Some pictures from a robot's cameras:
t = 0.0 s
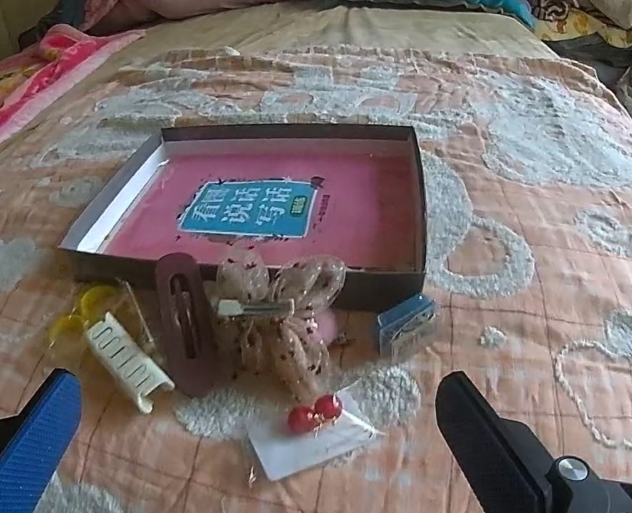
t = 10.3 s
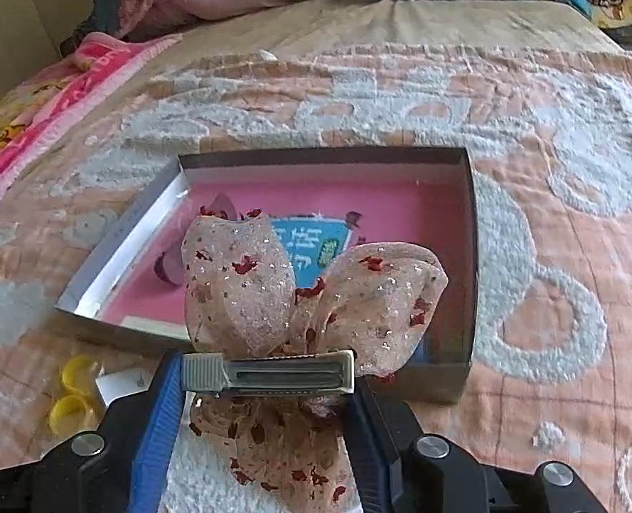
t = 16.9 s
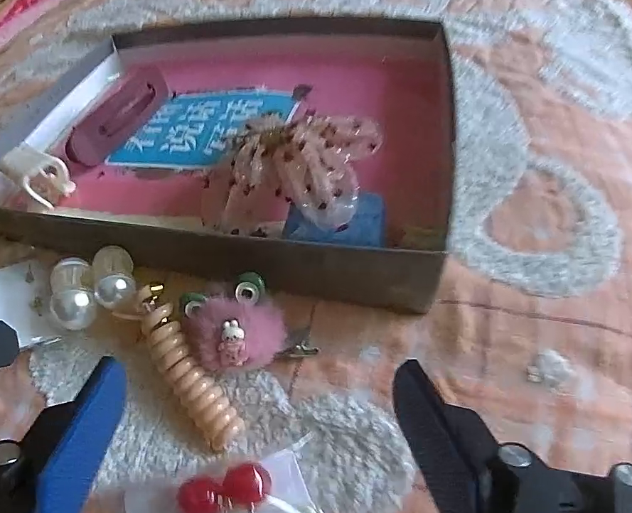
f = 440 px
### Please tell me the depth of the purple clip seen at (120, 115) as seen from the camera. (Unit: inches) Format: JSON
{"value_in": 10.8}

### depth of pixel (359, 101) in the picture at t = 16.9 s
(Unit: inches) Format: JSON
{"value_in": 11.0}

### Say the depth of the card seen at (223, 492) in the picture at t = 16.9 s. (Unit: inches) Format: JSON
{"value_in": 5.2}

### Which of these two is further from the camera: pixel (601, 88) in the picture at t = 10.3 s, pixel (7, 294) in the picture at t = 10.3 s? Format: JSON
{"value": "pixel (601, 88) in the picture at t = 10.3 s"}

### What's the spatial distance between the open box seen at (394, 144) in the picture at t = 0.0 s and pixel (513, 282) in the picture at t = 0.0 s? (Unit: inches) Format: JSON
{"value_in": 8.3}

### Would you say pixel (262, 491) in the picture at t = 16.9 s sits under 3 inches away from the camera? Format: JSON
{"value": false}

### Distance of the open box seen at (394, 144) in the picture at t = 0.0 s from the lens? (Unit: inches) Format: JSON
{"value_in": 18.1}

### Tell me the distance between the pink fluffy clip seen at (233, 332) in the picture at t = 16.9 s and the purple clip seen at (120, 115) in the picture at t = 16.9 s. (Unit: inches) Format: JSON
{"value_in": 7.9}

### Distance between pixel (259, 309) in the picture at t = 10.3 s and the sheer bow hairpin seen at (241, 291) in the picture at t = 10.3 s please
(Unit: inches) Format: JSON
{"value_in": 0.3}

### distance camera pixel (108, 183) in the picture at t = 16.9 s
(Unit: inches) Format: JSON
{"value_in": 10.0}

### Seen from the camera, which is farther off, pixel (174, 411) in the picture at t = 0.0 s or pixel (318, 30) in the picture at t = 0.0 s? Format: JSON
{"value": "pixel (318, 30) in the picture at t = 0.0 s"}

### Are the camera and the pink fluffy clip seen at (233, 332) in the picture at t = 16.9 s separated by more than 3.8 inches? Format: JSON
{"value": true}

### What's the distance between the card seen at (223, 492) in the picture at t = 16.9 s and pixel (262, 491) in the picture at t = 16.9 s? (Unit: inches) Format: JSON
{"value_in": 0.5}

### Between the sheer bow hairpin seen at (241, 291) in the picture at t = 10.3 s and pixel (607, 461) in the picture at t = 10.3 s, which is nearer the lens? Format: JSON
{"value": "sheer bow hairpin seen at (241, 291) in the picture at t = 10.3 s"}

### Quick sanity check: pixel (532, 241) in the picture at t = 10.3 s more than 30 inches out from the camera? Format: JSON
{"value": false}

